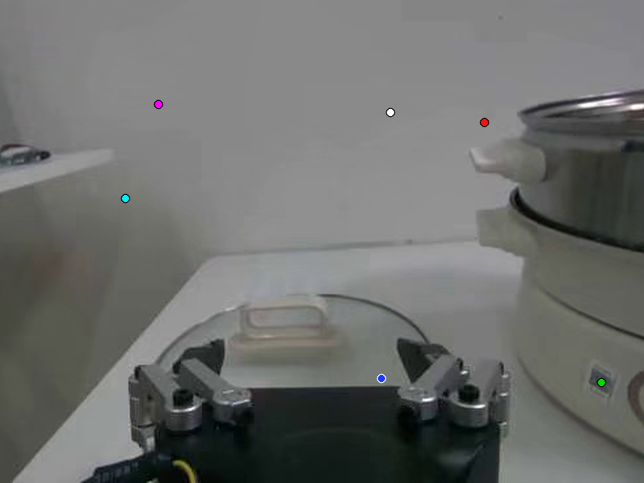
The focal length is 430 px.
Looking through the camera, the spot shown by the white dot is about 0.666 m away.
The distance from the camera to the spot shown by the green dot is 0.299 m.
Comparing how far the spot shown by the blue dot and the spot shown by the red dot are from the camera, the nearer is the spot shown by the blue dot.
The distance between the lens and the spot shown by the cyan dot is 0.744 m.
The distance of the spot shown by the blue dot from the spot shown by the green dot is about 0.170 m.
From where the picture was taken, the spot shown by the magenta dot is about 0.687 m away.
